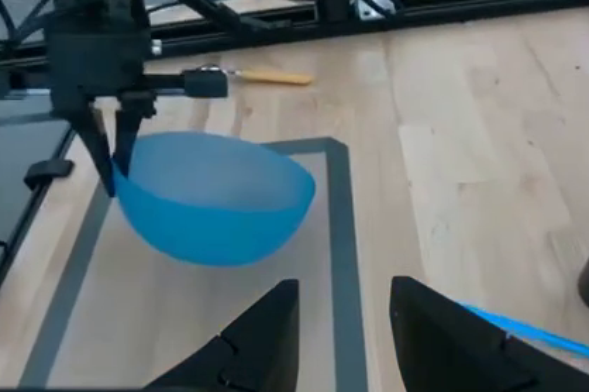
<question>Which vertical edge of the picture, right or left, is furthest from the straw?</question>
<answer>left</answer>
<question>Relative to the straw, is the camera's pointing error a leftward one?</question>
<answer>yes</answer>
